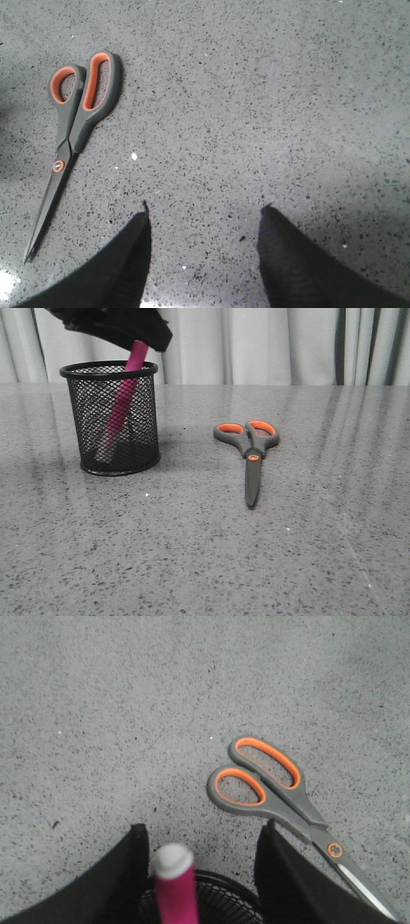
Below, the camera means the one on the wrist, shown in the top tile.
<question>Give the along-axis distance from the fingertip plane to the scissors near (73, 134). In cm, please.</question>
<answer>Approx. 17.3cm.</answer>
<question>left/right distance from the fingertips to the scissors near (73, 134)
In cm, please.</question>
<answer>My estimate is 11.8cm left.</answer>
